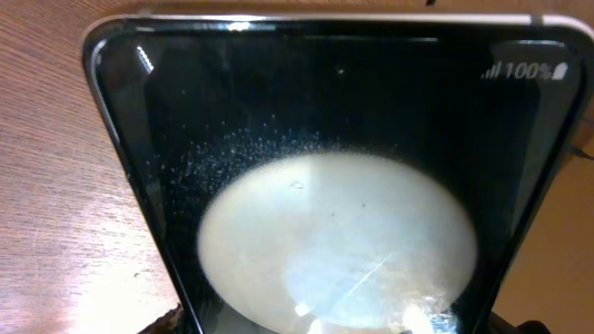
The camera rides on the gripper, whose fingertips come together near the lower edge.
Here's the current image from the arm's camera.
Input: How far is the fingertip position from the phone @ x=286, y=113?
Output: 61mm.
